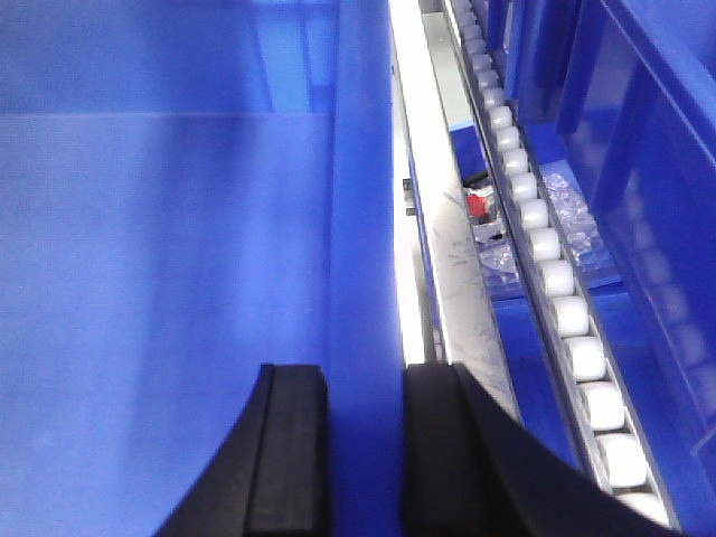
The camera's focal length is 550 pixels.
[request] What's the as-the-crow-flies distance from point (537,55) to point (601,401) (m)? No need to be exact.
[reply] ~0.29 m
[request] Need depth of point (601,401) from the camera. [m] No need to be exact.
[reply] Around 0.36 m.
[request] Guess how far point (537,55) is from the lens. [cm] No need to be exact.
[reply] Roughly 47 cm.
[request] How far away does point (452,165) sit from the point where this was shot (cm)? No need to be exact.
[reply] About 50 cm from the camera.
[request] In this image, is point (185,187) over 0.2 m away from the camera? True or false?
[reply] true
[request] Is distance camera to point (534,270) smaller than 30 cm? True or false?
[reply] false
